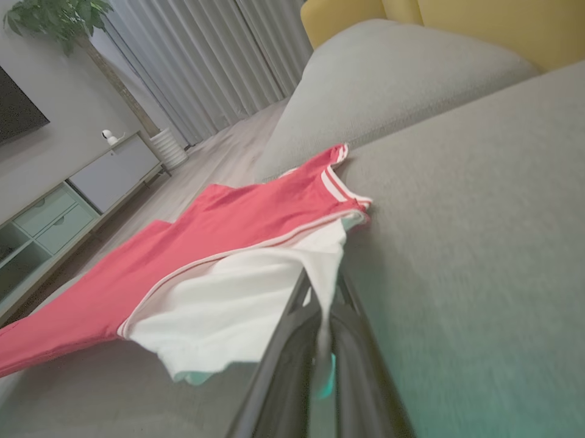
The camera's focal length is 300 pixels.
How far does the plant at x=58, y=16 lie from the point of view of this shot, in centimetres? 264.6
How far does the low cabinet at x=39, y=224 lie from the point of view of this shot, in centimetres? 192.0
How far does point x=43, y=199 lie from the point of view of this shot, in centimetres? 198.7
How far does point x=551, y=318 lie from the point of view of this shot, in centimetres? 11.5
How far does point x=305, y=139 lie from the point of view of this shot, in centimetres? 60.5
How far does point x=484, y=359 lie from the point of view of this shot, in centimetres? 11.7
